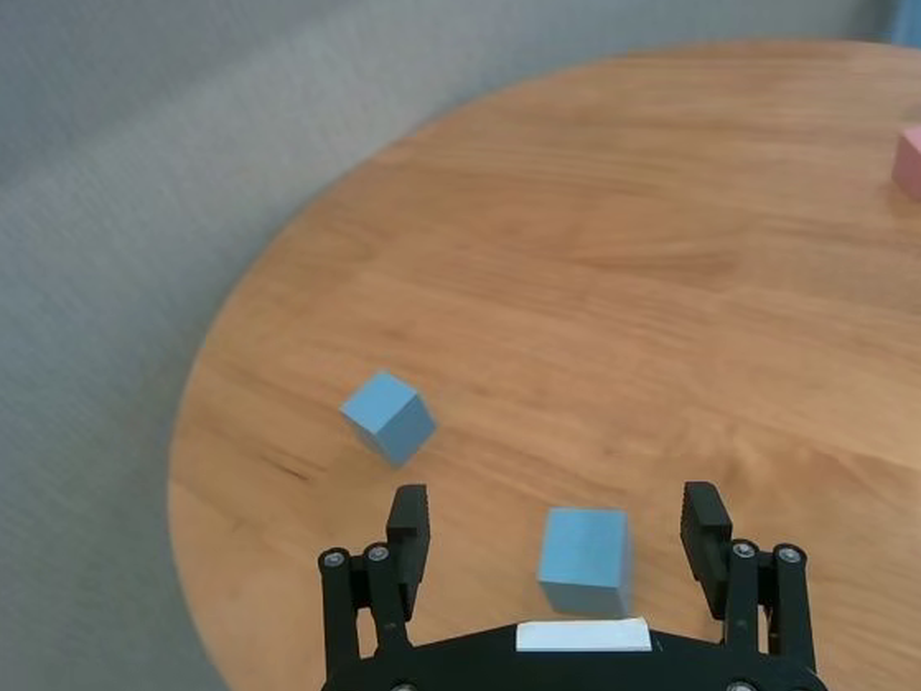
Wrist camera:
The blue block at column 388, row 416 — how wide is it in reality? Reply in plain English. -> 4.2 centimeters
